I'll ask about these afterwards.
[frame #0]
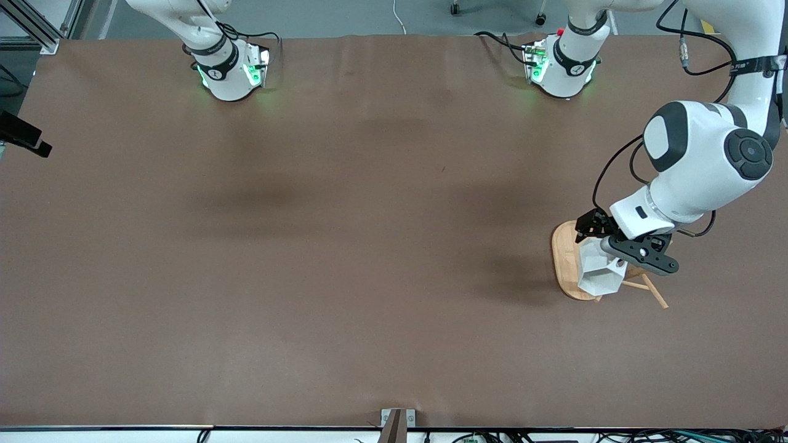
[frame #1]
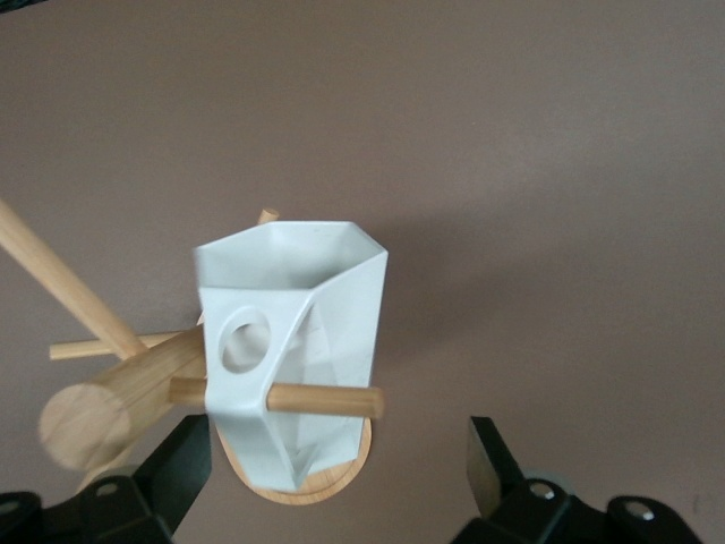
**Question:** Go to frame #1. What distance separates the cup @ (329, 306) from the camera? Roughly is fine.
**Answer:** about 16 cm

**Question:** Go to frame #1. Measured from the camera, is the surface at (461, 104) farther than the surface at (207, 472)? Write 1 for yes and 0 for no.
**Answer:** 1

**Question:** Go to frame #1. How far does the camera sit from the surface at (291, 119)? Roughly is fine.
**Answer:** about 41 cm

